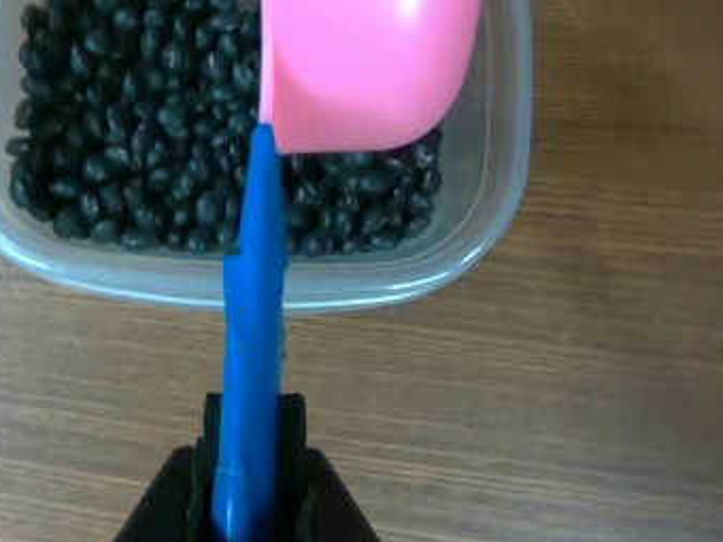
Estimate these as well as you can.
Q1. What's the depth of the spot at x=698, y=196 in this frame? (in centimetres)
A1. Looks like 28.1 cm.

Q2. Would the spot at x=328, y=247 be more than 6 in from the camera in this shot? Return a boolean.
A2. True

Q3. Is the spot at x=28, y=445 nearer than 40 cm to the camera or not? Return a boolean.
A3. True

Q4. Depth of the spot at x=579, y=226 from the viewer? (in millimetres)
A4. It's roughly 275 mm from the lens.

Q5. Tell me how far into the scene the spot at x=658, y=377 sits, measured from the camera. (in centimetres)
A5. That's 27.9 cm.

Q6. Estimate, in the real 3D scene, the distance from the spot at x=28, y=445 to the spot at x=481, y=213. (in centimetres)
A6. About 18.2 cm, straight-line.

